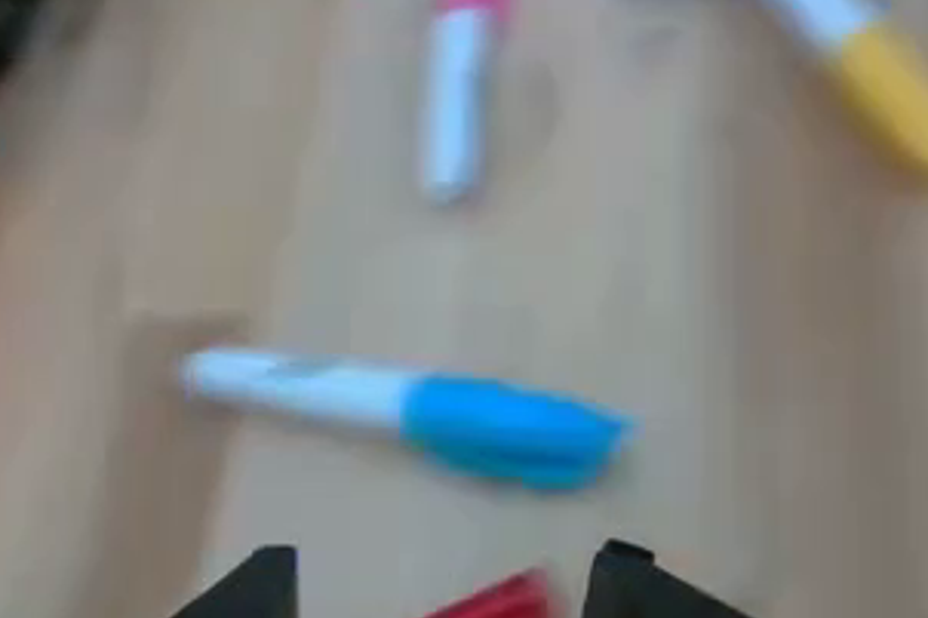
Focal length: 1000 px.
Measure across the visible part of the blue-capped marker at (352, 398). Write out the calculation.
Real span ~ 8.7 cm
Opposite edges: (184, 360), (612, 457)
Span in the image = sqrt((612 - 184)**2 + (457 - 360)**2) = 439 px
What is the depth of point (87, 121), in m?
0.265
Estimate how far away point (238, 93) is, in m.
0.254
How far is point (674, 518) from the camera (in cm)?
17.0
